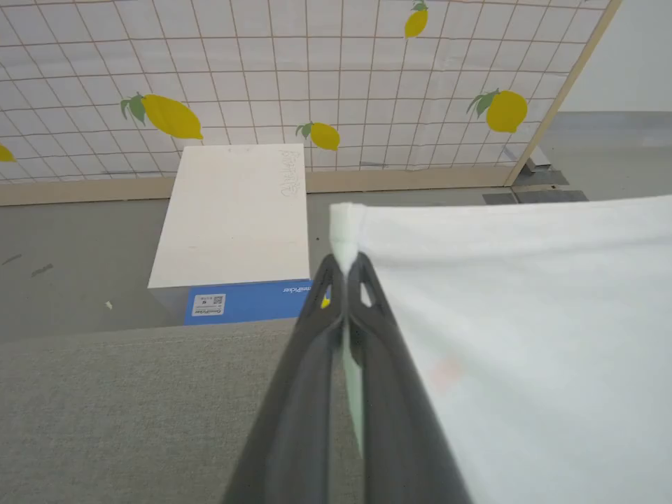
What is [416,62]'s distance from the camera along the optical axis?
1.752ft

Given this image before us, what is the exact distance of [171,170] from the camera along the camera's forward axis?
2.202 feet

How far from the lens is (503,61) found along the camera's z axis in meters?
0.543

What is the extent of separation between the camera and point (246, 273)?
490mm

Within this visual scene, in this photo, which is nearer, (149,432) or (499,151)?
(149,432)

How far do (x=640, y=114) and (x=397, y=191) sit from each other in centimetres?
72.3

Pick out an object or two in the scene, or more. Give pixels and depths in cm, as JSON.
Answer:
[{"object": "white box", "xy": [236, 209], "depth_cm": 55.3}, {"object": "lemon-printed screen", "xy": [236, 71], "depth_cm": 51.7}]

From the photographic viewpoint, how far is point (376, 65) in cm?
53.2

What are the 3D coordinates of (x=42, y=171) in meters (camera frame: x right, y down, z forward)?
(-0.570, -0.157, 0.637)

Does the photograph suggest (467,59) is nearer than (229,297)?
No

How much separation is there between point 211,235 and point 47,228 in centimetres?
45.4

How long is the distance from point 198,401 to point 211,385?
0.44 inches

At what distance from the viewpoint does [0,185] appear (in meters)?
0.653

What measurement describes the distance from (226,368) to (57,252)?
0.671 meters

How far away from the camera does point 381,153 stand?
0.685 metres

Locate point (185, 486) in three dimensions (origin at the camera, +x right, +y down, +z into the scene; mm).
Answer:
(-77, 121, 175)

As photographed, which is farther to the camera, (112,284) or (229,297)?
(112,284)

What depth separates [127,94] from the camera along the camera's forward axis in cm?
53.0
